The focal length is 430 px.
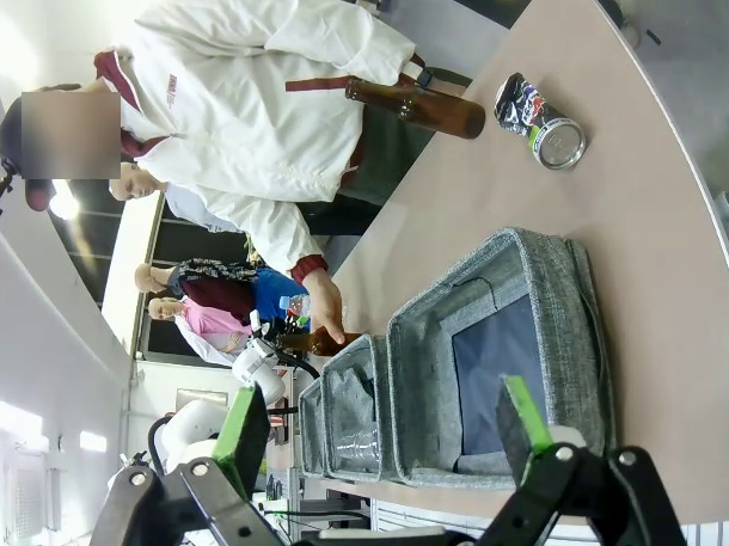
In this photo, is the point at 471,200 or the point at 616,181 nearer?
the point at 616,181

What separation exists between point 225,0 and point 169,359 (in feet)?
19.733

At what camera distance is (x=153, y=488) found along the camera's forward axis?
86 mm

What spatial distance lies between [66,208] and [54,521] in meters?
2.775

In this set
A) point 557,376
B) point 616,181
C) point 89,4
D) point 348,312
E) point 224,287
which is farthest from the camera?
point 89,4

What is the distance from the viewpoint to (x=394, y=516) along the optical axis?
0.932 metres

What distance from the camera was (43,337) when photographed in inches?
104.85

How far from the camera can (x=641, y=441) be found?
0.282 m

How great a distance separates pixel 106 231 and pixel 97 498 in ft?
12.597

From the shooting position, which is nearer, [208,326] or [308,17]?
[308,17]

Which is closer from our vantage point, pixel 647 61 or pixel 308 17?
pixel 308 17

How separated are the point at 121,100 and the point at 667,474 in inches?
34.80

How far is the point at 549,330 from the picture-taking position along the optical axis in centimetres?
30.7

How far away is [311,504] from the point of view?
8.449ft

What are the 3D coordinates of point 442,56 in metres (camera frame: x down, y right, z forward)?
(-1.309, 0.469, 2.366)

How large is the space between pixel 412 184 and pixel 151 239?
608.1 cm

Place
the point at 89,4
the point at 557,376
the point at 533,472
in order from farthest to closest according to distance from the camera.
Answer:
the point at 89,4
the point at 557,376
the point at 533,472

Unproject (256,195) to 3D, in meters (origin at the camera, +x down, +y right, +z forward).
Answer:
(-0.157, -0.219, 0.848)

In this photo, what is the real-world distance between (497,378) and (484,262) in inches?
5.57

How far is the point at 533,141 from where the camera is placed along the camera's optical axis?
1.256 ft

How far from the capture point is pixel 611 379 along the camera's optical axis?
1.072 ft

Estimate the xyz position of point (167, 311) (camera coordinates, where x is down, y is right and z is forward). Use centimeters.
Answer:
(27.8, -144.1, 294.3)

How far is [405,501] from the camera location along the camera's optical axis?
661 millimetres
